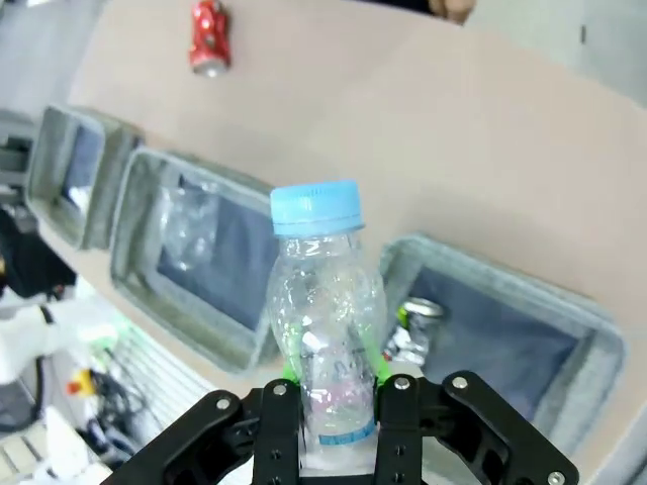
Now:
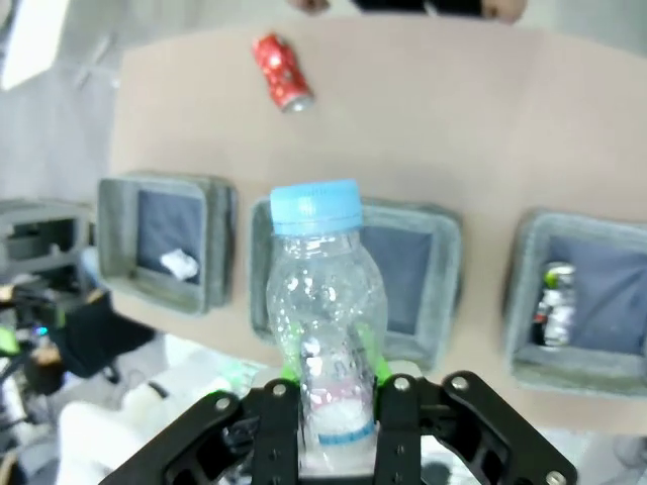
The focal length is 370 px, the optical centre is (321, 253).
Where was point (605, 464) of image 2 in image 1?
out of view
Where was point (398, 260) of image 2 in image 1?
[255, 247]
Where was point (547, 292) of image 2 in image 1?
[399, 330]
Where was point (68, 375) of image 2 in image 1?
[7, 289]
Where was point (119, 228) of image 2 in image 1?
[55, 156]
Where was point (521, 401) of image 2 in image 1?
hidden
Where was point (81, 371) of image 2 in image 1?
[20, 290]
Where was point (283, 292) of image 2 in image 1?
moved
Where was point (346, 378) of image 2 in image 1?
moved
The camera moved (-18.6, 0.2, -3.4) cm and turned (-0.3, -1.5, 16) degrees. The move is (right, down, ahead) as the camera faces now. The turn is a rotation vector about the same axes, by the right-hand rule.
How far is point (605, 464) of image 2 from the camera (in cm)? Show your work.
Match in image 1: out of view, so can't triangulate
Estimated depth ≈ 115.1 cm
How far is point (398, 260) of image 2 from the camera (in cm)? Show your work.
Match in image 1: (255, 247)
Lens distortion: small
Corrected for the turn = (255, 247) rotated by (0.3, 1.5, -16) degrees = (265, 262)
Parallax in x = 265 - 398 = -133 px
Pixels from centre = 265 - 321 = -56 px
Depth = (focal length * move right - pixels from centre * move ahead) / parallax = (370 * (-18.6) - (-56) * (-3.4)) / (-133) = (-6882 - 190.4) / (-133) = -7072.4 / (-133) = 53.2 cm
